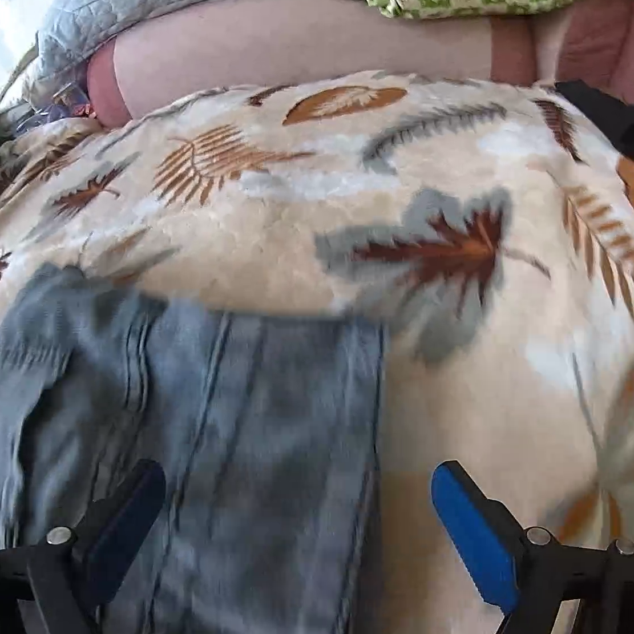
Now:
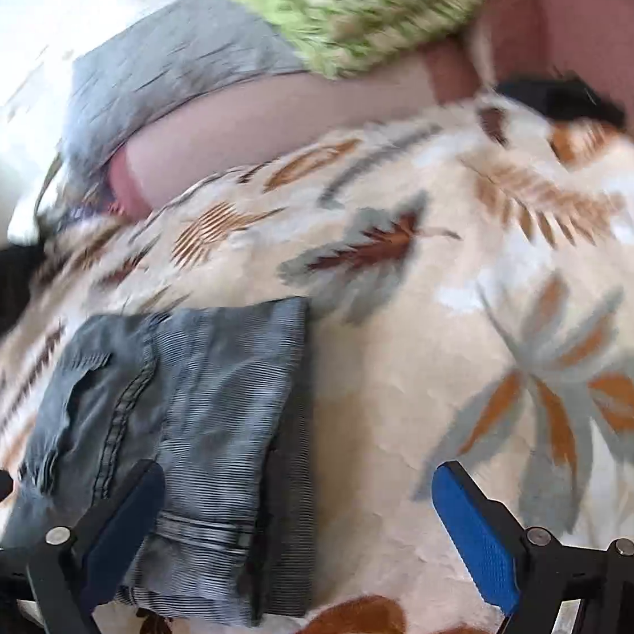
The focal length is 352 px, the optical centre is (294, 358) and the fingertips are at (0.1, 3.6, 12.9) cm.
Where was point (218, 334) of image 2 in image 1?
[257, 376]
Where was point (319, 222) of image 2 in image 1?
[365, 187]
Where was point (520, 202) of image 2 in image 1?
[601, 246]
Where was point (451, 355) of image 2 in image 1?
[540, 446]
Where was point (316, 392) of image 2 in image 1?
[380, 461]
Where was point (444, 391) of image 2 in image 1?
[530, 492]
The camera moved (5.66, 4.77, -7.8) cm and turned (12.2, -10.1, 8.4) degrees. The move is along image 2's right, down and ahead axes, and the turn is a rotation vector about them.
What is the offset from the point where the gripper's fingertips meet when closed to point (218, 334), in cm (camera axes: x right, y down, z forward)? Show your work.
In image 1: (257, 376)
Lens distortion: small
With the camera's turn undone = (257, 376) rotated by (-12.2, 10.1, -8.4) degrees = (328, 454)
Shift in y = 454 − 334 = 120 px
Pixels from centre = 454 − 358 = 96 px
Depth = (focal length × move down − pixels from centre × move ahead) ÷ shift = (352 × 4.77 − 96 × (-7.8)) ÷ 120 = (1679.04 − (-748.8)) ÷ 120 = 2427.84 ÷ 120 = 20.2 cm
Right of the camera = (x − centre x) × depth ÷ focal length = (218 − 294) × 20.2 ÷ 352 = -4.4 cm
Down from the camera = (y − centre y) × depth ÷ focal length = (334 − 358) × 20.2 ÷ 352 = -1.4 cm
From the fingertips = (right, down, depth) − fingertips = (-4.4, -1.4, 20.2) − (0.1, 3.6, 12.9) = (-4.5, -5.0, 7.3) cm
Is that point where the fingertips would close? no
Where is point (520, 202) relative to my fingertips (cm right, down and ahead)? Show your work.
In image 1: (601, 246)
Lens distortion: too large to triangulate
Depth ≈ 22.1 cm
Right of the camera ≈ 18.4 cm
Down from the camera ≈ -12.7 cm
From the fingertips = (right, down, depth) − fingertips = (18.4, -12.7, 22.1) − (0.1, 3.6, 12.9) = (18.3, -16.3, 9.2) cm
Is that point where the fingertips would close? no
